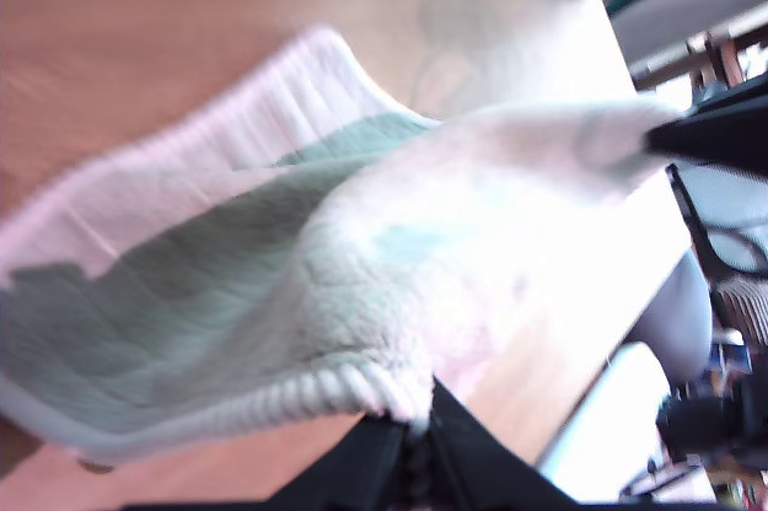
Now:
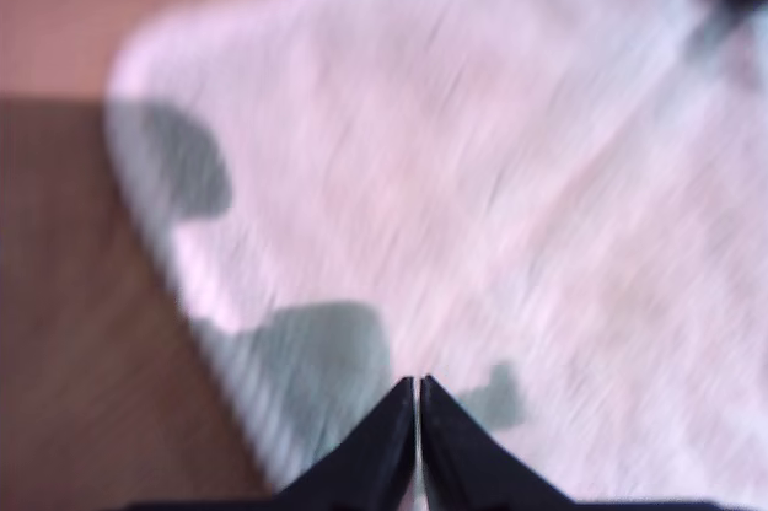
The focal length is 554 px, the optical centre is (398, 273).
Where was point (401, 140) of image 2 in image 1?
[158, 183]
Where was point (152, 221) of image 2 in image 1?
out of view
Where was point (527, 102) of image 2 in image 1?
[259, 168]
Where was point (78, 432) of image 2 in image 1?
out of view
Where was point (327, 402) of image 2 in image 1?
[81, 360]
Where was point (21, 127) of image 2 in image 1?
out of view
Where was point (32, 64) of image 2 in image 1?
out of view
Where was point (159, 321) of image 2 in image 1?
out of view
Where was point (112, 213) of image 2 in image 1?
out of view
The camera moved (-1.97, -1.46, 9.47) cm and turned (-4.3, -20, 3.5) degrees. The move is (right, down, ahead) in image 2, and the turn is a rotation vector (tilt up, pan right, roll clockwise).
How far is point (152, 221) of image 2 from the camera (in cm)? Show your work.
Match in image 1: out of view, so can't triangulate
Depth by eye ≈ 14.4 cm
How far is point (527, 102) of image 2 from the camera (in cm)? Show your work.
Match in image 1: (259, 168)
Lens distortion: small
Corrected for the turn = (259, 168) rotated by (4.3, 20, -3.5) degrees = (447, 130)
Shift in x = 447 − 527 = -80 px
Pixels from centre = 447 − 398 = 49 px
Depth = (focal length × move right − pixels from centre × move ahead) / shift = (554 × (-1.97) − 49 × 9.47) / (-80) = (-1091.38 − 464.03) / (-80) = -1555.41 / (-80) = 19.4 cm
